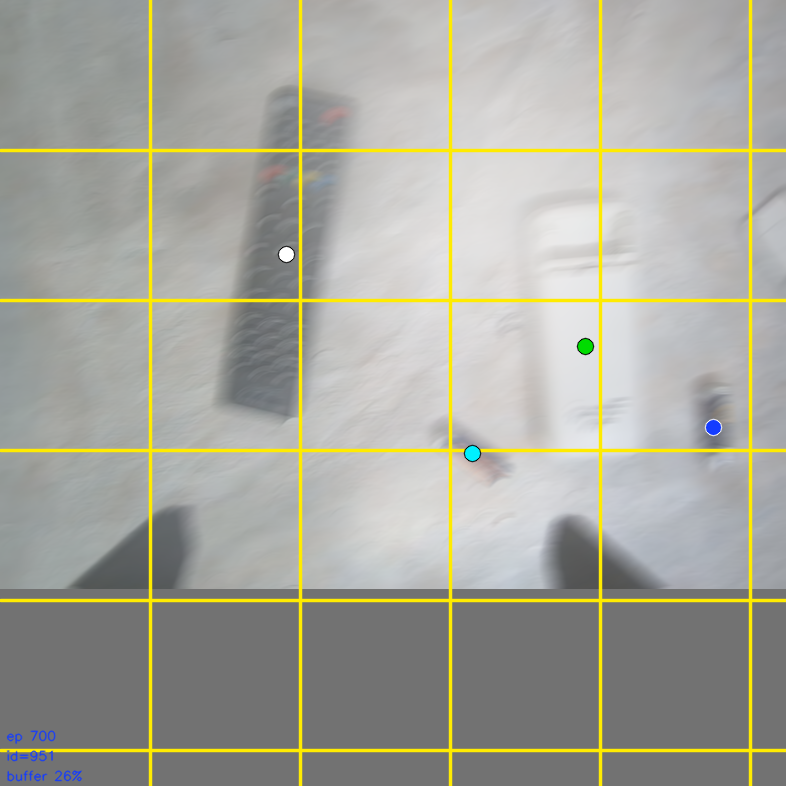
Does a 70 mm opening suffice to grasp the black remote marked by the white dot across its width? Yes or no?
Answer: Yes.
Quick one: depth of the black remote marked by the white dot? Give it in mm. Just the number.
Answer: 231
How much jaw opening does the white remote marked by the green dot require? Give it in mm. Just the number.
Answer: 56
